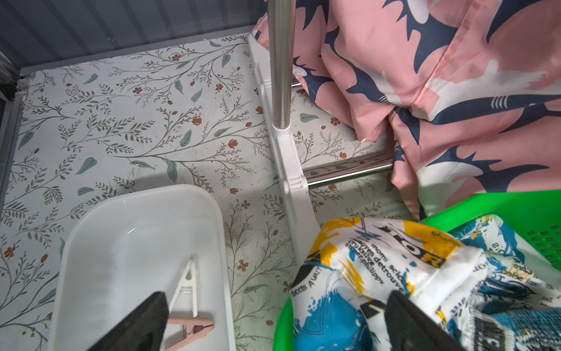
- the white clothespin @ <186, 283> depth (from camera): 257mm
- more remote of point <178, 53> and point <425, 84>: point <178, 53>
- point <253, 310> / the white clothespin @ <186, 283> distance: 85mm
- lens-to-point <280, 273> distance: 279mm
